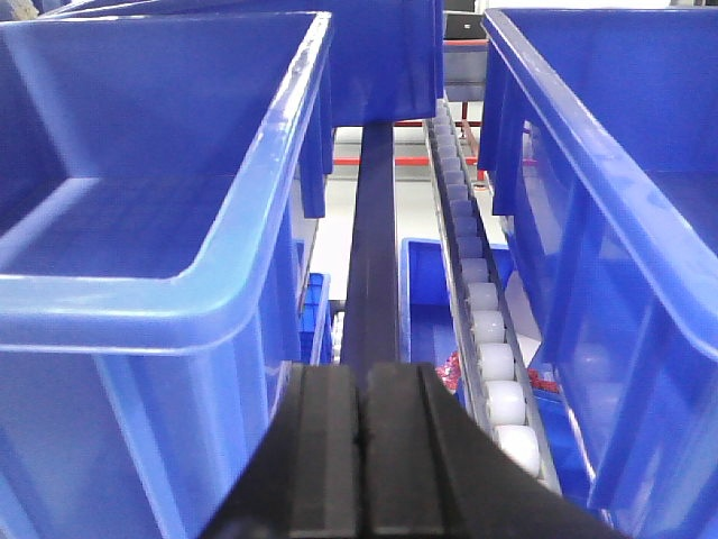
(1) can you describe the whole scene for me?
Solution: two big blue bins sit at the left and right, with another blue bin behind them. between them run a dark rail and a metal track of white rollers, and more blue bins can be seen below through the gap. dark gripper fingers poke in from the bottom edge.
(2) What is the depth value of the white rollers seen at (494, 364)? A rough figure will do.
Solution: 16 inches
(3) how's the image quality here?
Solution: bright but a bit grainy and soft
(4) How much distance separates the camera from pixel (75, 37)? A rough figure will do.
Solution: 22 inches
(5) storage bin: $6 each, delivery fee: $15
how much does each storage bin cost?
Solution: $6
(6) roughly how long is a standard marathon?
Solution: a marathon is about 42.2 kilometres, or 26.2 miles.
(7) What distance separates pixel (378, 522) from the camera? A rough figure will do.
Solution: 3 inches
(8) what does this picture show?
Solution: it shows blue plastic bins on either side of a rack with a strip of white rollers, with dark gripper fingers at the bottom.
